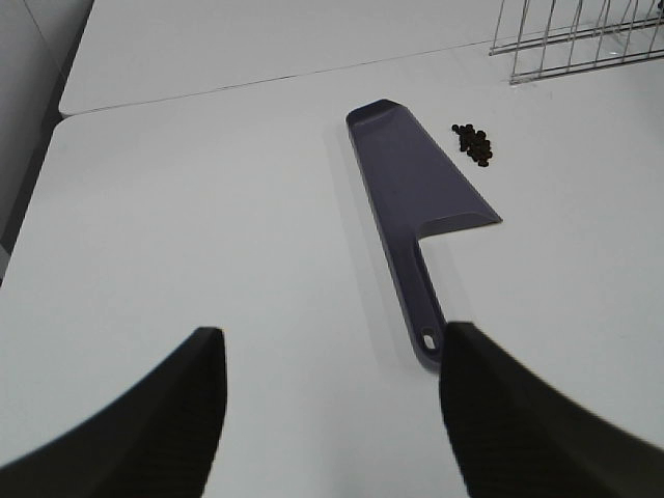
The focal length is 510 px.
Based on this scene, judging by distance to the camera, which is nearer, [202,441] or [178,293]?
[202,441]

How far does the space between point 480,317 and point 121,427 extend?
0.376 meters

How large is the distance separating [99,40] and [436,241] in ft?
2.050

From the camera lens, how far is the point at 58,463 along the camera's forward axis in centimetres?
6.7

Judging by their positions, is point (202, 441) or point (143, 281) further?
point (143, 281)

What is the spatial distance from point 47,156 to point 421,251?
0.457m

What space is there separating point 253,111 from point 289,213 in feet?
0.607

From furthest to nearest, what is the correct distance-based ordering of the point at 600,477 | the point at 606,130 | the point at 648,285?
the point at 606,130, the point at 648,285, the point at 600,477

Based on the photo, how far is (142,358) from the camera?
419 mm

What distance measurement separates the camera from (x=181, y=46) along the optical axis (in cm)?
75.9

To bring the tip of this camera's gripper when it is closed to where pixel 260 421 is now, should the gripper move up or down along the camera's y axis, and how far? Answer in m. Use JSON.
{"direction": "down", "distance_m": 0.111}

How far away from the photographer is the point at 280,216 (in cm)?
51.4

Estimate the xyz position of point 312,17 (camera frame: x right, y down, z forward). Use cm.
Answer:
(-2.6, -32.0, 78.5)

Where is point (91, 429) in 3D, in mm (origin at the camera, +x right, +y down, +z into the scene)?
(-35, 30, 77)

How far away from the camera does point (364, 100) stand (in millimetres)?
634

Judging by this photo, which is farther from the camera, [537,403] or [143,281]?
[143,281]

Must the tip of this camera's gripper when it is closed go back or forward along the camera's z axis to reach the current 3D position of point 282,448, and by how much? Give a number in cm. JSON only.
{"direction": "forward", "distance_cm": 24.0}

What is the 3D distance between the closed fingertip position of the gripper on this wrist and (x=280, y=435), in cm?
27.6

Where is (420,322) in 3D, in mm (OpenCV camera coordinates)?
(73, 77, 412)

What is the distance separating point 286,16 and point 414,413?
2.095 ft

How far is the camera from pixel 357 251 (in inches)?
18.70

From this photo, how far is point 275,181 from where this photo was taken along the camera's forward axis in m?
0.549

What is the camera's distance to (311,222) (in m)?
0.505

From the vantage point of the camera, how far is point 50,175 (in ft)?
1.921

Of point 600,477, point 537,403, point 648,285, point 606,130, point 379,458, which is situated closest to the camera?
point 600,477

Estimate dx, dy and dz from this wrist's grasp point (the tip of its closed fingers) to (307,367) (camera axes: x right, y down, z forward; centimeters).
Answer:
(-1.8, 7.9, 28.0)

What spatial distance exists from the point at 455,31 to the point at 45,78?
0.592 m
